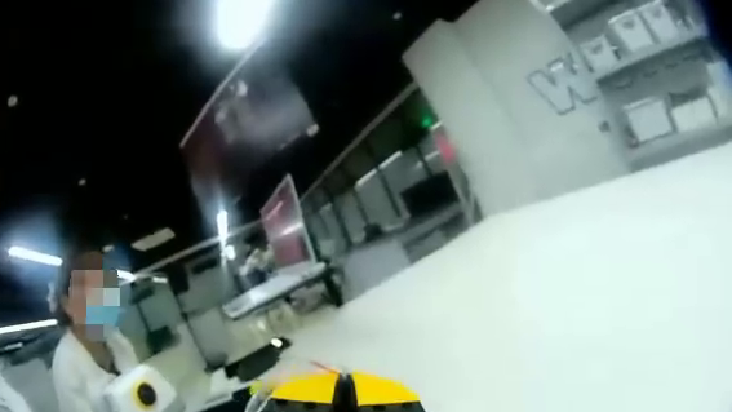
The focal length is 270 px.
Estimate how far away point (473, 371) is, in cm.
24.9
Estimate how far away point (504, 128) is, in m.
2.142
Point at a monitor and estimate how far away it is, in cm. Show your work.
Position in the image: (283, 221)
Opposite edges: (274, 190), (296, 264)
Apparent span = sqrt((296 - 274)**2 + (264 - 190)**2) = 77 px
Actual span ~ 22.6 cm
Depth = focal length * actual span / apparent span = 270 * 22.6 / 77 = 79.2 cm
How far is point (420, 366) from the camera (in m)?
0.316
